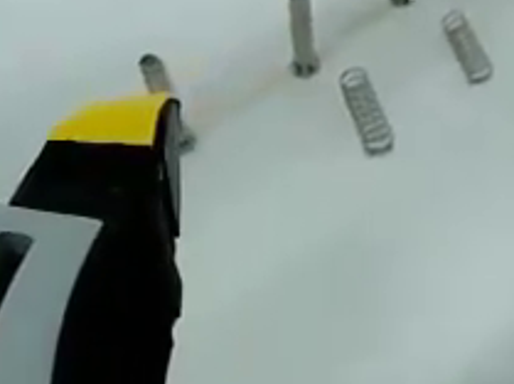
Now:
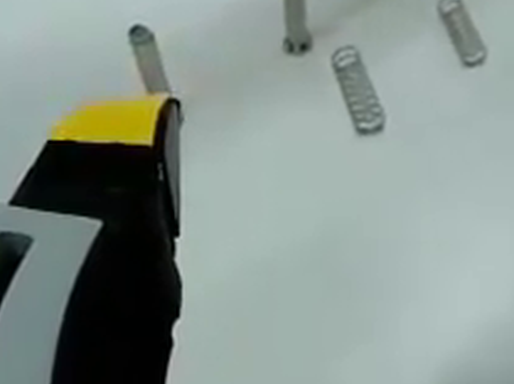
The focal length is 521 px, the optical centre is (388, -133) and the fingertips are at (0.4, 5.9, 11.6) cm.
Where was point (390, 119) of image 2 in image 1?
[398, 139]
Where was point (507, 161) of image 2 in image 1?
[513, 176]
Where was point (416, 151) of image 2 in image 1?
[423, 169]
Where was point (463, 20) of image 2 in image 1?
[468, 37]
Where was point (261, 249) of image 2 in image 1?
[273, 269]
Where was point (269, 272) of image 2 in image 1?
[280, 290]
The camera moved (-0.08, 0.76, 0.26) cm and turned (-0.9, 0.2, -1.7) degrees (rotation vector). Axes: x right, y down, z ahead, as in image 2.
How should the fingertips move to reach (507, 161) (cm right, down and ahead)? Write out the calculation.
Same point in image 1: (513, 176)
Lens distortion: too large to triangulate
Depth ≈ 20.8 cm
Right of the camera ≈ 5.5 cm
Down from the camera ≈ 13.5 cm
From the fingertips = (right, down, depth) − fingertips = (5.5, 13.5, 20.8) − (0.4, 5.9, 11.6) = (5.1, 7.6, 9.2) cm
Between the fingers? no
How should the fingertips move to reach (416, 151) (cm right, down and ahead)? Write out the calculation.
Same point in image 1: (423, 169)
Lens distortion: too large to triangulate
Depth ≈ 21.5 cm
Right of the camera ≈ 1.3 cm
Down from the camera ≈ 13.1 cm
From the fingertips = (right, down, depth) − fingertips = (1.3, 13.1, 21.5) − (0.4, 5.9, 11.6) = (0.9, 7.2, 9.9) cm
Between the fingers? no
